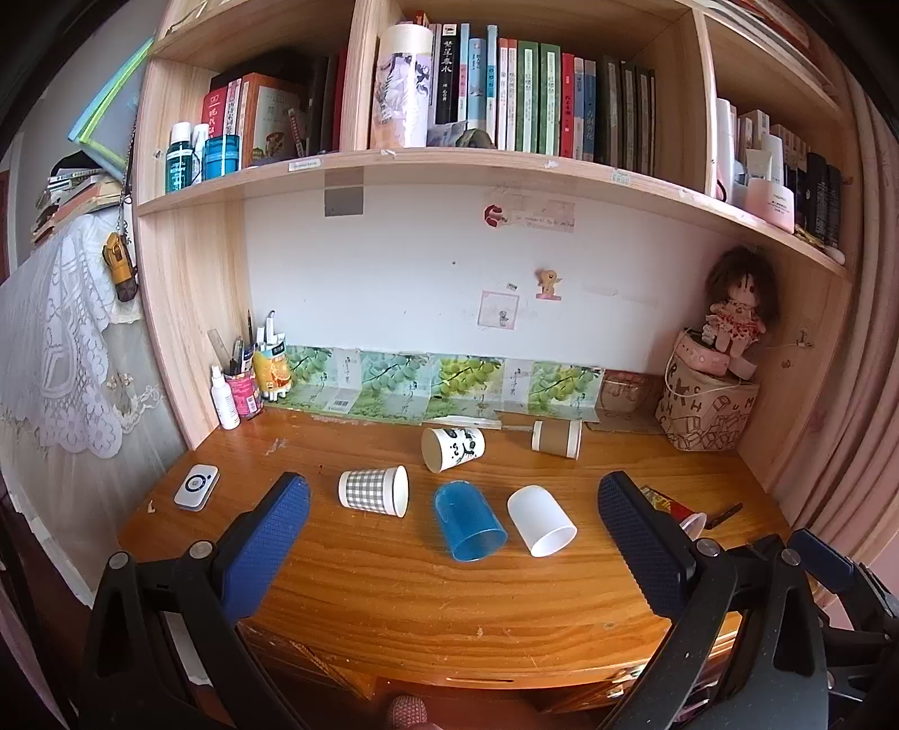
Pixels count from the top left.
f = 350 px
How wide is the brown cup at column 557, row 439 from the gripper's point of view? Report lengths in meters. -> 0.062
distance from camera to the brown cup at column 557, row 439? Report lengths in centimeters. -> 55.8
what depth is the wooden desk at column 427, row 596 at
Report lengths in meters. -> 0.351
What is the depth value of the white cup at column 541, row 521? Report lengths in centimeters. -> 40.0
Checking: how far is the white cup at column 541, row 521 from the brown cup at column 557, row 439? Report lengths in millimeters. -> 187
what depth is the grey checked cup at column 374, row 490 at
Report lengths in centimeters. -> 43.4
